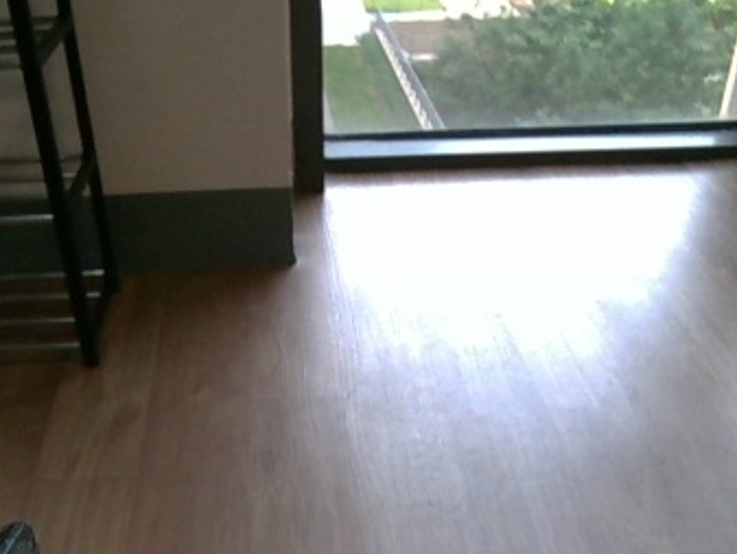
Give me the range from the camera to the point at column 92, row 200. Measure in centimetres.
about 119.3 cm
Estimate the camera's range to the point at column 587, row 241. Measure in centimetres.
about 137.3 cm
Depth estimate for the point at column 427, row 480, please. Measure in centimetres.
about 87.1 cm
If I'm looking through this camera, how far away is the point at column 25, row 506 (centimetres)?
about 82.6 cm
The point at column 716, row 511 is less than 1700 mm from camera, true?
yes
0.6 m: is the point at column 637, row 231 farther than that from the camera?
yes
